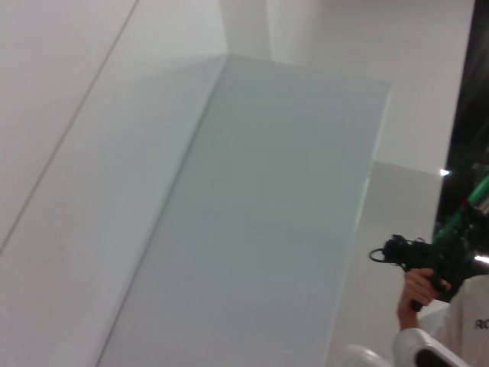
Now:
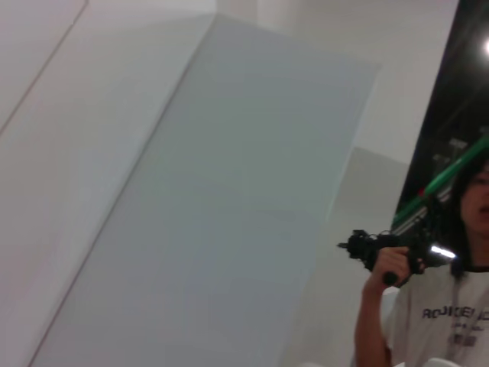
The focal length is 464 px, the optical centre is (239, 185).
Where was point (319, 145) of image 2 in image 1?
[341, 166]
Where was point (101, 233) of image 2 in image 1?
[140, 273]
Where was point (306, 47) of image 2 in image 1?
[316, 74]
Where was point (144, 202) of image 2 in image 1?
[177, 239]
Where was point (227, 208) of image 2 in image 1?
[257, 236]
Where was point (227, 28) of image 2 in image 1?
[240, 67]
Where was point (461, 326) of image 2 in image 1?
out of view
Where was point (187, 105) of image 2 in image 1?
[209, 142]
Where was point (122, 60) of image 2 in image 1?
[143, 109]
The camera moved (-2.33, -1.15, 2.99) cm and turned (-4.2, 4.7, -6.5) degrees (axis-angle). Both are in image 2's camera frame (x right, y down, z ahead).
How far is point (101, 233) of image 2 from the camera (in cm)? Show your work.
In image 1: (140, 273)
Lens distortion: small
Corrected for the turn = (140, 273) rotated by (4.2, -4.7, 6.5) degrees = (93, 226)
Parallax in x = 93 - 101 = -8 px, too small to triangulate
Estimated depth ~ 82.2 cm
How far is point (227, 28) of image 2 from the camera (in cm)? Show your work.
In image 1: (240, 67)
Lens distortion: small
Corrected for the turn = (240, 67) rotated by (4.2, -4.7, 6.5) degrees = (217, 29)
Parallax in x = 217 - 227 = -10 px
Pixels from centre = 217 - 239 = -22 px
Depth = (focal length * move right - pixels from centre * move ahead) / parallax = (464 * (-2.33) - (-22) * 2.99) / (-10) = (-1081.12 - (-65.78)) / (-10) = -1015.34 / (-10) = 101.5 cm
